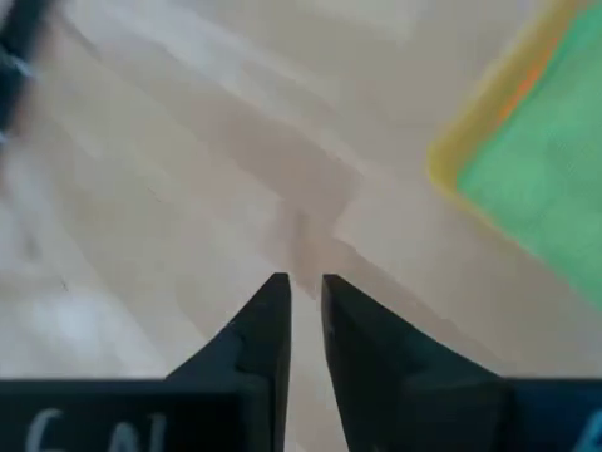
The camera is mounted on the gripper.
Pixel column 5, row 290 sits 53.3 centimeters from the camera.
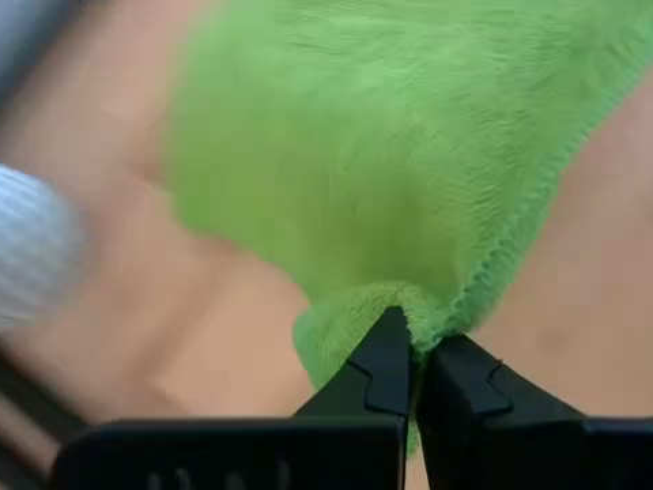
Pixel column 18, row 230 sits 32.1 centimeters from the camera.
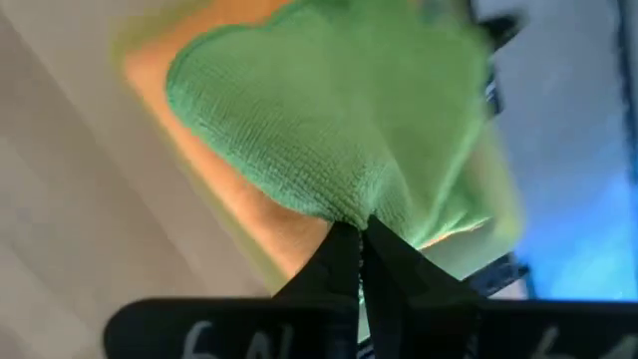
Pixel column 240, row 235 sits 27.2 centimeters from the camera.
